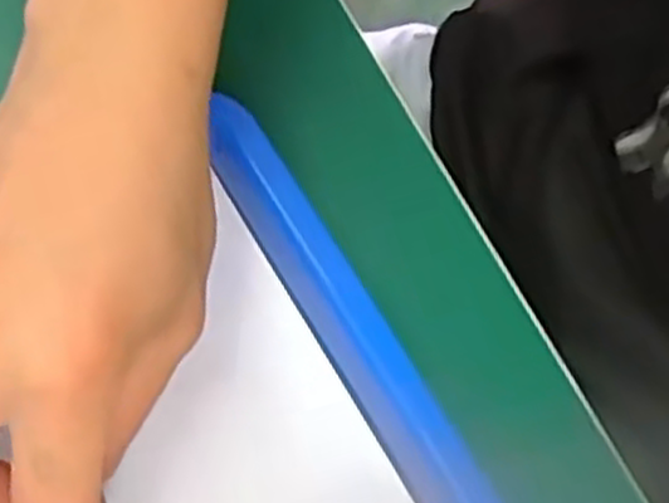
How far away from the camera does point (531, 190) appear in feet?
1.364

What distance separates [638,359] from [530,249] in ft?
0.196

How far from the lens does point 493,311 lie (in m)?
0.387

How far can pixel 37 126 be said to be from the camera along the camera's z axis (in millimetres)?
221

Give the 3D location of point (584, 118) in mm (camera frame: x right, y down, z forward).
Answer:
(105, -57, 404)

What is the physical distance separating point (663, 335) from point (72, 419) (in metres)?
0.267

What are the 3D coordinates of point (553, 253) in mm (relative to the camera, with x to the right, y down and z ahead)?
(90, 0, 401)

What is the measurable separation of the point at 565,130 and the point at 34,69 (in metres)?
0.247

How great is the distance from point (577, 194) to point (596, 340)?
0.060m

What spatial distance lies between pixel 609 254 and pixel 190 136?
226 mm

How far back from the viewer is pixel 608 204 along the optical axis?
0.398 metres

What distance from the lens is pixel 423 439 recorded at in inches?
11.26

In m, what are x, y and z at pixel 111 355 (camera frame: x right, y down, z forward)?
(-0.050, 0.023, 0.208)

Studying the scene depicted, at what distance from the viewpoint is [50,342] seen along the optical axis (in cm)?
19.8

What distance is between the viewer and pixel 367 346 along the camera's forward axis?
0.954 ft

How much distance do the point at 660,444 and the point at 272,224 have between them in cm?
19.6

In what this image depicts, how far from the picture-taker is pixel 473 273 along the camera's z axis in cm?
38.7

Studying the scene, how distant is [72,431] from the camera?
0.679ft
